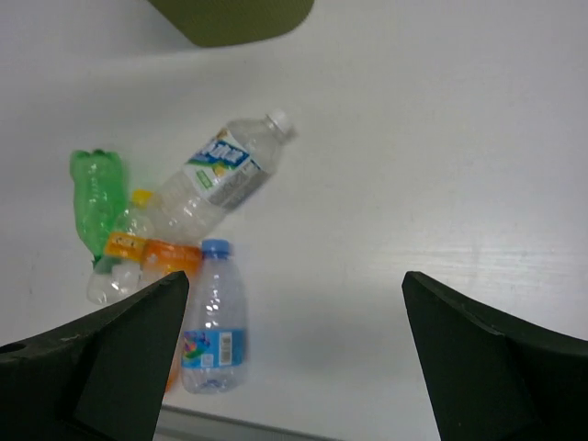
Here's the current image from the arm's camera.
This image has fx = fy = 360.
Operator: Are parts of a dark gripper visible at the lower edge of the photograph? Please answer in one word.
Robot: Yes
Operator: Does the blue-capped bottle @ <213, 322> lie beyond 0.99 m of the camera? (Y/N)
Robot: N
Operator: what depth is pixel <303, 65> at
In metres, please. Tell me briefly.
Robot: About 0.455 m.
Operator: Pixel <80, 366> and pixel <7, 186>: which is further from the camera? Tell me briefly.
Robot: It's pixel <7, 186>.
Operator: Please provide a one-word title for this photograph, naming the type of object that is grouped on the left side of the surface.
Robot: Bottles
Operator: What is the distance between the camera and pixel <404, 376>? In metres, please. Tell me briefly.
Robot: 0.363 m.
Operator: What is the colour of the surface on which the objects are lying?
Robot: White or light grey
